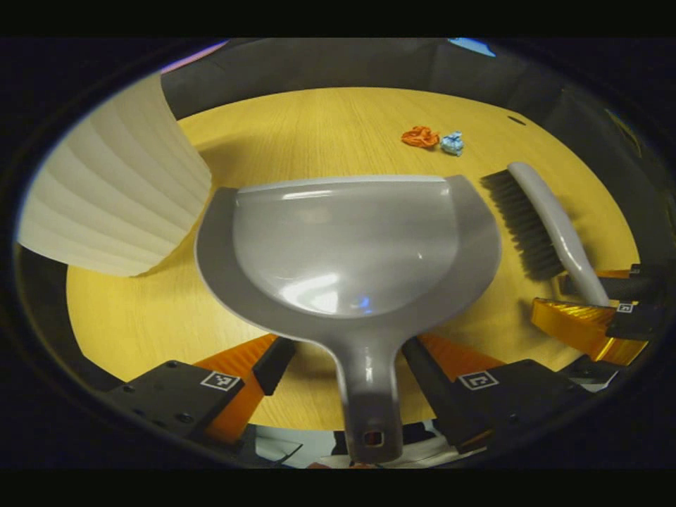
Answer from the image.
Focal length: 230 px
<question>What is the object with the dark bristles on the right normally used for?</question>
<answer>Sweeping up dirt and debris.</answer>
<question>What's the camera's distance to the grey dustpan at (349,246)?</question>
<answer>roughly 18 centimetres</answer>
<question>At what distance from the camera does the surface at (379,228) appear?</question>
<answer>roughly 18 centimetres</answer>
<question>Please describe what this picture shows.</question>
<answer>A fisheye view shows a grey dustpan, a brush with dark bristles, a white ribbed container and two small crumpled pieces, one orange and one light blue, on a wood-grain table, with black and orange gripper parts near the edge.</answer>
